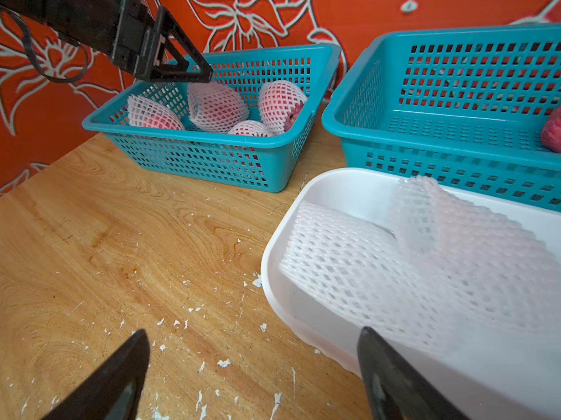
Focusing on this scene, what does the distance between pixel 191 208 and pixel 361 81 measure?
0.917 ft

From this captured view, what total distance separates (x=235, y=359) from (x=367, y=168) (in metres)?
0.220

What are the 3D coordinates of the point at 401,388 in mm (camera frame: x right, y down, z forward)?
(34, 48, 75)

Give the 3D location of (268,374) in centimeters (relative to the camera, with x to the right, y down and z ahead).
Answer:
(-1.2, 12.9, 20.4)

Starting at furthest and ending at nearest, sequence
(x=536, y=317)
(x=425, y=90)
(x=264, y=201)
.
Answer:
(x=425, y=90)
(x=264, y=201)
(x=536, y=317)

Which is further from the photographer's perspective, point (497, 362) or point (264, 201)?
point (264, 201)

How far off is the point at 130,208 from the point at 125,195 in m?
0.040

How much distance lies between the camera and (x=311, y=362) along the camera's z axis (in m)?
0.208

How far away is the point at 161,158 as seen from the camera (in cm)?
35.4

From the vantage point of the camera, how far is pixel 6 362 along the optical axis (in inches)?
8.86

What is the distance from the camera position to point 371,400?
9.1cm

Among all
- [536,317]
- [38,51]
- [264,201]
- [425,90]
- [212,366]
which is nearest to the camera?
[536,317]

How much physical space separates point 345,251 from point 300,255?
0.035 meters

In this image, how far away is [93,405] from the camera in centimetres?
5.9

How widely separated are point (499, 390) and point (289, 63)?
451 millimetres

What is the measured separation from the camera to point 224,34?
540 mm

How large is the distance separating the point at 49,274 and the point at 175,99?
37.3cm

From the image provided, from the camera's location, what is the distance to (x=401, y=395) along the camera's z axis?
0.075 meters

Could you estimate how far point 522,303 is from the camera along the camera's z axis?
16.2 centimetres

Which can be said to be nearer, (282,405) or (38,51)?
(282,405)

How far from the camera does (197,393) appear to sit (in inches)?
7.80

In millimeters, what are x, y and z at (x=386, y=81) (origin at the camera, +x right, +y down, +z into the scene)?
(165, -192, 398)

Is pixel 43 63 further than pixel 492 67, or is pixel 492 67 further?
pixel 43 63
